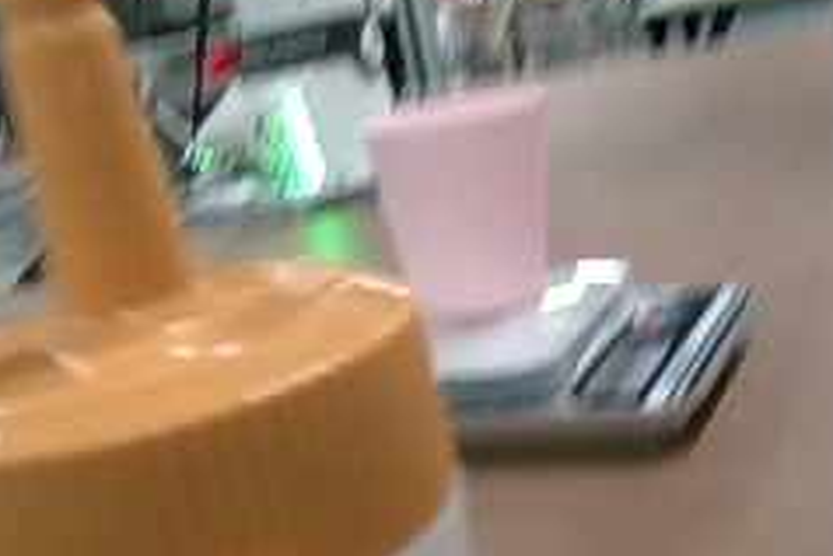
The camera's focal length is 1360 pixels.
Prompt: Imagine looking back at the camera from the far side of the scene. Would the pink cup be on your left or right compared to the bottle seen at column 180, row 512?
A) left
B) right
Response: A

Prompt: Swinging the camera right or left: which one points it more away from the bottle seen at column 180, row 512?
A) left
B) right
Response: B

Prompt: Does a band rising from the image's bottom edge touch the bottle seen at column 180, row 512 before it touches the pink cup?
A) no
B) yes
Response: B

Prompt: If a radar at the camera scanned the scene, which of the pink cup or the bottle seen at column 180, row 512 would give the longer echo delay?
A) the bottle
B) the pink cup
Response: B

